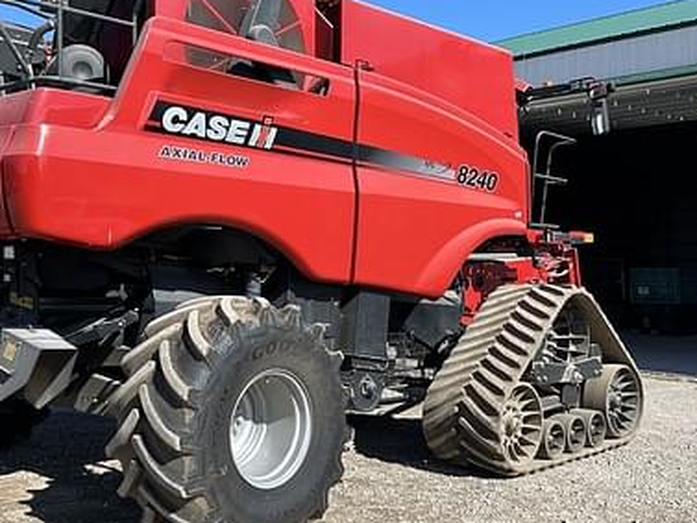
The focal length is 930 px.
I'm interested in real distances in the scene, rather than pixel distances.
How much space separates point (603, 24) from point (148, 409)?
2512 cm

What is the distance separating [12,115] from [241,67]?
1.38 meters

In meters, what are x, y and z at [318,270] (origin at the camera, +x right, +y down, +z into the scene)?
(-0.18, 0.06, 5.68)

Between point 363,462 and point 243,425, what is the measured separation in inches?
84.8

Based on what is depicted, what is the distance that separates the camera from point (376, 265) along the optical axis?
6067 millimetres

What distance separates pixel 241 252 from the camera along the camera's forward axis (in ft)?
17.9

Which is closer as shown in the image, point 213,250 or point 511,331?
point 213,250

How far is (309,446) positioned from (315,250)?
1.20 m

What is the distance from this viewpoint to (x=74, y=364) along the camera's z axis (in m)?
5.20

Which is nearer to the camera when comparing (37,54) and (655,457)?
(37,54)

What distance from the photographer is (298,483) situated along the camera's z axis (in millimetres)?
4982

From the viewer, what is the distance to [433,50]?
6.89 metres

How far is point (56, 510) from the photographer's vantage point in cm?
555

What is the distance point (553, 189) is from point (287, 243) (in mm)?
22650

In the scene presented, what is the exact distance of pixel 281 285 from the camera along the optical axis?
5733 millimetres

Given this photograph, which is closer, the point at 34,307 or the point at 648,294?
the point at 34,307

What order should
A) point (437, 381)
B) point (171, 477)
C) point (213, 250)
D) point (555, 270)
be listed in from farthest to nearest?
point (555, 270) > point (437, 381) > point (213, 250) > point (171, 477)

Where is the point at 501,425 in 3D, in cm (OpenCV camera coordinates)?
(104, 112, 647)

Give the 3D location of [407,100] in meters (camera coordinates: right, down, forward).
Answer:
(0.40, -1.10, 6.37)

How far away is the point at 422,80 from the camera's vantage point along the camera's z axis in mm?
6757

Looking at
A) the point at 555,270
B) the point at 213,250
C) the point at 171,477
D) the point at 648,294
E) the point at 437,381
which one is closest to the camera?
the point at 171,477

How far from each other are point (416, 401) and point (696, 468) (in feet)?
7.35

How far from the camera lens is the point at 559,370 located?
7.18 metres
